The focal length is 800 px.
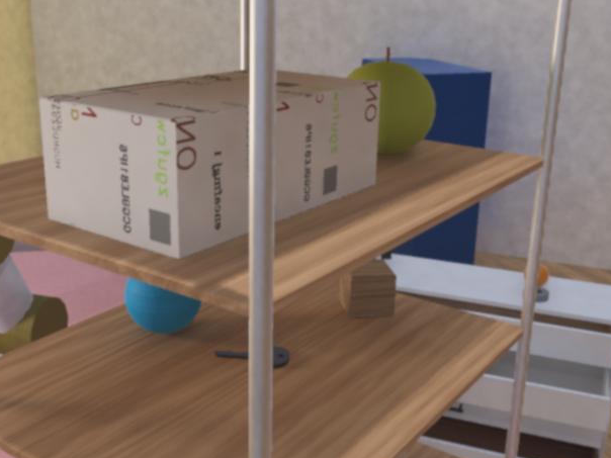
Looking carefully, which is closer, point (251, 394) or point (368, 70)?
point (251, 394)

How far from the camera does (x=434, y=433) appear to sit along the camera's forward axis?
2264 millimetres

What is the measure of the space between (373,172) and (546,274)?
1.849 meters

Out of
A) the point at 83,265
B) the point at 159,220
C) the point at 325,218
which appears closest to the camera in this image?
the point at 159,220

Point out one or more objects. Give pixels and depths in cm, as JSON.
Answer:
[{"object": "box", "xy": [196, 155], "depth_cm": 35.6}, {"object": "cube", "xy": [368, 290], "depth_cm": 61.9}]

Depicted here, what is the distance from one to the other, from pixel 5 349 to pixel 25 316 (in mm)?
49

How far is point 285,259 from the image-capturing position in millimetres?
366

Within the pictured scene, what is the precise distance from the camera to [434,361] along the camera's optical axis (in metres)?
0.561

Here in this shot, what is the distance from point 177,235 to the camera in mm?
357

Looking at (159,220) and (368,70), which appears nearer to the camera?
(159,220)

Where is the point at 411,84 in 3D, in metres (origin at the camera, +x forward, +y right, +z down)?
(0.542, 0.072, -0.098)

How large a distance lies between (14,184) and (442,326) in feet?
1.081

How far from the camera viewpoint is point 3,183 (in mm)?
478

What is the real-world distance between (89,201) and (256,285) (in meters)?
0.126

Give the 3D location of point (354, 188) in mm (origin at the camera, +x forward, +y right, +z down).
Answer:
(474, 29, -24)

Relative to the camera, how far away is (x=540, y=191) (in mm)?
579

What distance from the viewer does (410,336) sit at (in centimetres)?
59.9

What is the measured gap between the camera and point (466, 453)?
205.2cm
